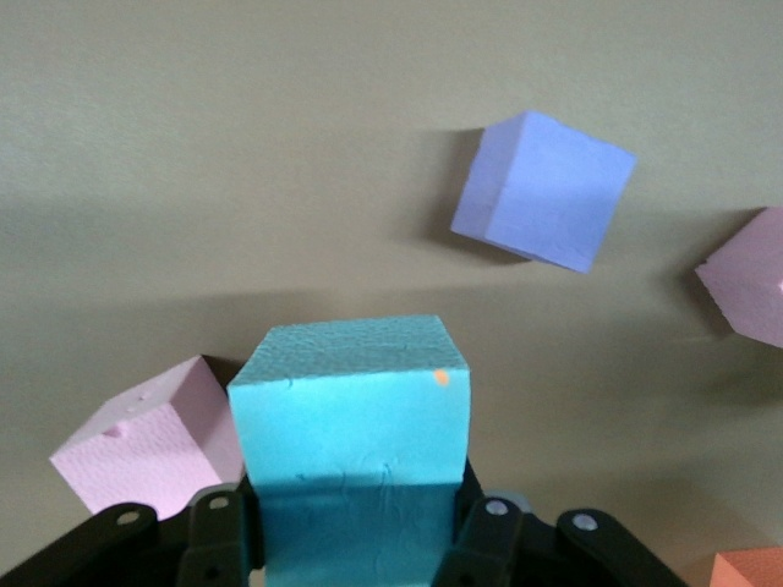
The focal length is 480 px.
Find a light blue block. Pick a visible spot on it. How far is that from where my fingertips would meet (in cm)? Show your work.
Where the fingertips would meet: pixel (365, 478), depth ≈ 16.4 cm
Light blue block: pixel (545, 184), depth ≈ 22.2 cm
Forward = object depth - fingertip depth = 22.2 - 16.4 = 5.8 cm
Right of the fingertips ≈ 8.1 cm
Down from the fingertips ≈ -11.6 cm
Total distance = √(forward² + right² + down²) = √(5.8² + 8.1² + (-11.6)²) = 15.3 cm
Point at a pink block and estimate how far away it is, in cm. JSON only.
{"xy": [162, 443], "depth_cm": 22.1}
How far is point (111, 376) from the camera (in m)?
0.27
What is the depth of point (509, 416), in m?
0.32
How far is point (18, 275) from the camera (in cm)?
25.2
